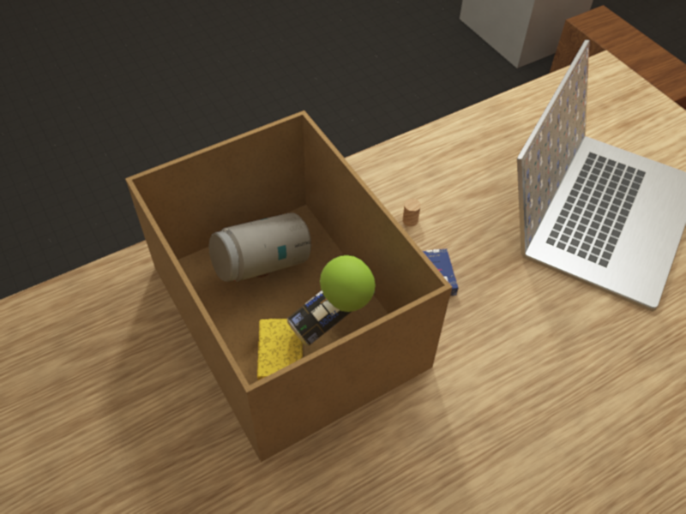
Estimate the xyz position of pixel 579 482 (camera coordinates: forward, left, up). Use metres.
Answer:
(0.995, -0.333, -0.319)

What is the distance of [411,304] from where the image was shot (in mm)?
910

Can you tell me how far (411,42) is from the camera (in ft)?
10.08

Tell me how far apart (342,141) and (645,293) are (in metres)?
1.67

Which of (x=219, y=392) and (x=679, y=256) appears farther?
(x=679, y=256)

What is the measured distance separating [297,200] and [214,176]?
200 millimetres

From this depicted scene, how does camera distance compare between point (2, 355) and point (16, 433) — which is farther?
point (2, 355)

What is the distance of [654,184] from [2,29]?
111.96 inches

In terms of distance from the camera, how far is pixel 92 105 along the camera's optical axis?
2787 millimetres

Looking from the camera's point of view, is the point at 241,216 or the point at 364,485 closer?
the point at 364,485

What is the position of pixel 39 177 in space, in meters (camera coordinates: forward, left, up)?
(2.547, 1.094, 0.286)

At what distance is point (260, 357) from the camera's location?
3.473 ft

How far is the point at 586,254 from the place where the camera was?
48.30 inches

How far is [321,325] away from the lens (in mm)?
1039

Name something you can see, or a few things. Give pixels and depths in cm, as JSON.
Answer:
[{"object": "laptop", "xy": [597, 202], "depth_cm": 130.1}]

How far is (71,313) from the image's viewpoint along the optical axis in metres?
1.15

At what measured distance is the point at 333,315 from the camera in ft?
3.42

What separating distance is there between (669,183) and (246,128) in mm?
1743
